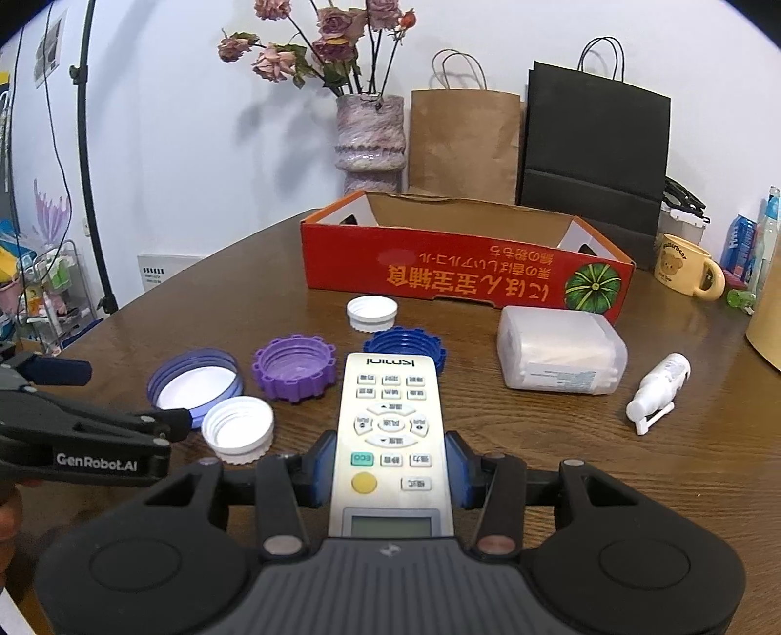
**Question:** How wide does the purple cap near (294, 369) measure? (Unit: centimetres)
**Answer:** 5.1 centimeters

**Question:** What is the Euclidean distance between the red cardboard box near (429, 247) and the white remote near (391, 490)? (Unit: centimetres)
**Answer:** 24.0 centimeters

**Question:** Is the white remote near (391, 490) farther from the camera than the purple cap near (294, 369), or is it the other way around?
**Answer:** the purple cap

